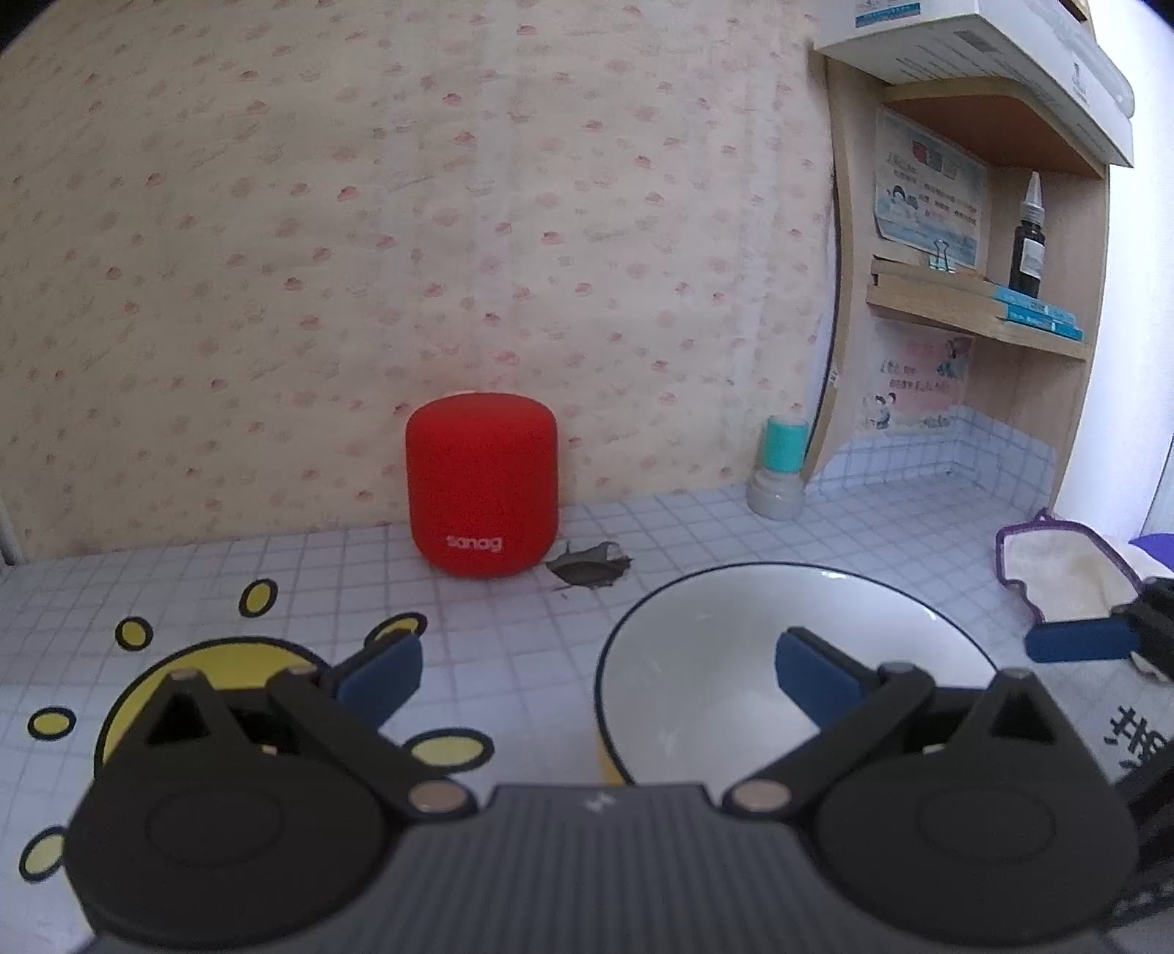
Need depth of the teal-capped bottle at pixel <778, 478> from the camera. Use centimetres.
34.2 centimetres.
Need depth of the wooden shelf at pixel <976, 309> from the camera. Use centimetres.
24.5 centimetres.
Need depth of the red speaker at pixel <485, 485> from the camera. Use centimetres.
24.9 centimetres.
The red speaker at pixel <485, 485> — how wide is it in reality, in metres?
0.078 metres.
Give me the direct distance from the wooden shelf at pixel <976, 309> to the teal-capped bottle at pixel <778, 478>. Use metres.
0.171 metres.
